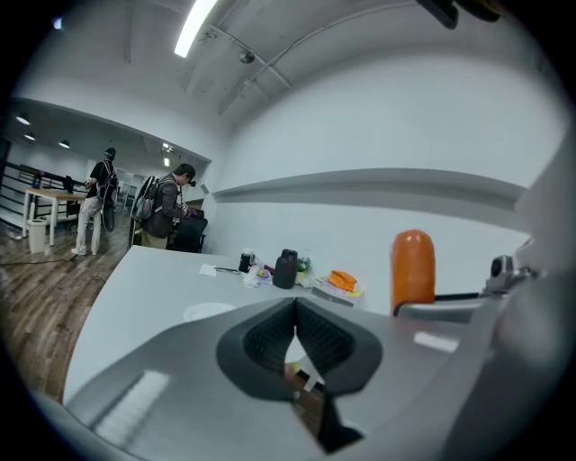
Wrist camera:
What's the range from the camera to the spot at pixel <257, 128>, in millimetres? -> 1648 mm
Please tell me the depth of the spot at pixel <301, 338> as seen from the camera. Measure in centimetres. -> 9.3 cm
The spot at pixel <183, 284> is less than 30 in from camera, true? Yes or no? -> yes
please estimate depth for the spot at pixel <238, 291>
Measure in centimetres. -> 55.9 cm
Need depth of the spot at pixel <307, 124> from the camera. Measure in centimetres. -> 99.2 cm
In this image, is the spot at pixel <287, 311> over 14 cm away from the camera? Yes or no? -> no
